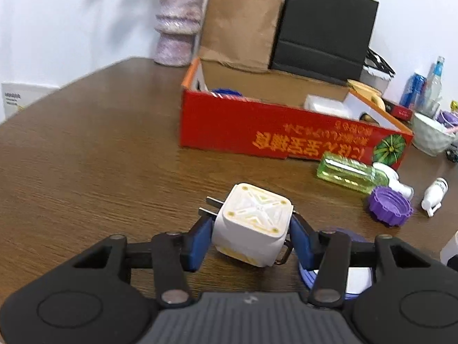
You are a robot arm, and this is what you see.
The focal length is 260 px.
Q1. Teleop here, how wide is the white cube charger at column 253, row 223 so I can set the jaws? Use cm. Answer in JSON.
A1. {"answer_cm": 4.0}

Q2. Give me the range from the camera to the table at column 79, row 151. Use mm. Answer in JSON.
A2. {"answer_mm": 242}

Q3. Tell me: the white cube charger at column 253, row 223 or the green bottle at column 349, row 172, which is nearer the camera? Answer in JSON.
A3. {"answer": "white cube charger"}

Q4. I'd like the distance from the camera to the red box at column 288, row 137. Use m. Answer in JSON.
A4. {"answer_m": 0.301}

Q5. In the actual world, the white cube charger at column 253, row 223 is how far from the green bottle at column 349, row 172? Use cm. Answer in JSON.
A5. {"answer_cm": 18.4}

